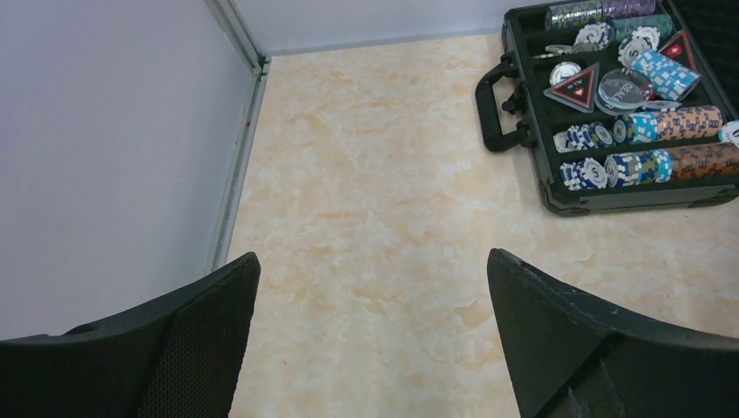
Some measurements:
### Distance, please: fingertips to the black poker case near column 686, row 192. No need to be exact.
About 17 inches.

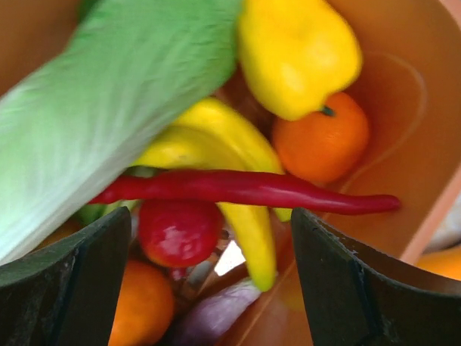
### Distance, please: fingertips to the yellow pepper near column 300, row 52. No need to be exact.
About 4 inches.

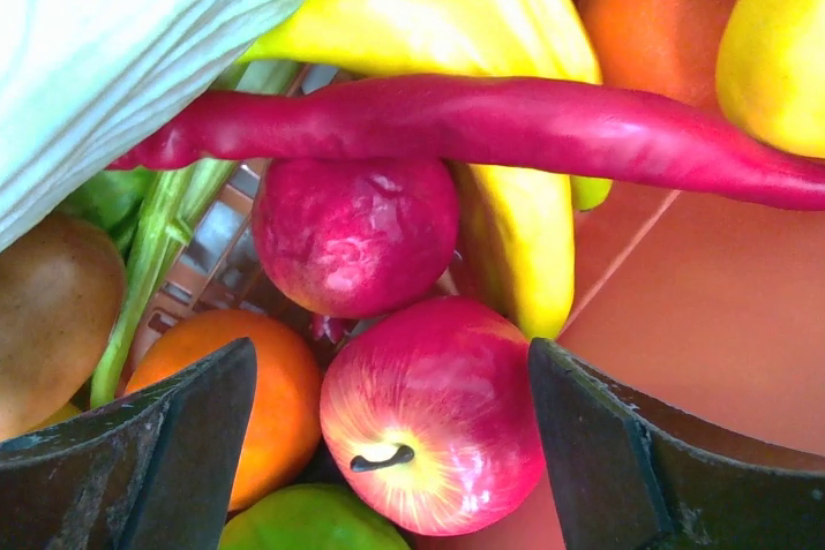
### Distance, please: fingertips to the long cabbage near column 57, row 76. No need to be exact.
About 4 inches.

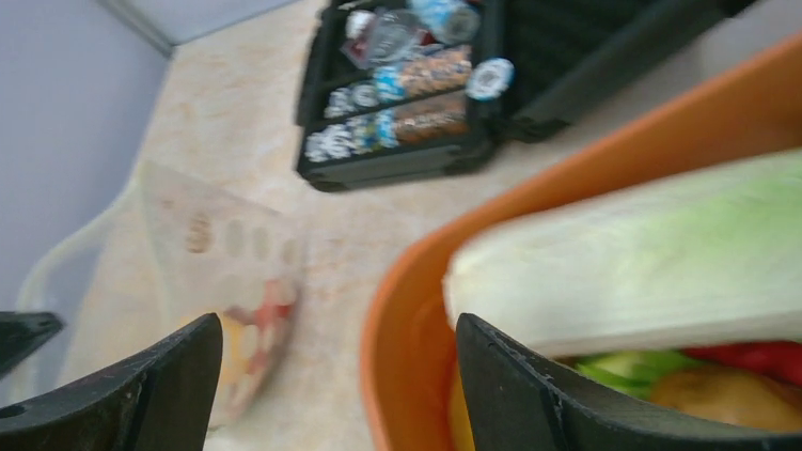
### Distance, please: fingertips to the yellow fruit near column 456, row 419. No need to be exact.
About 7 inches.

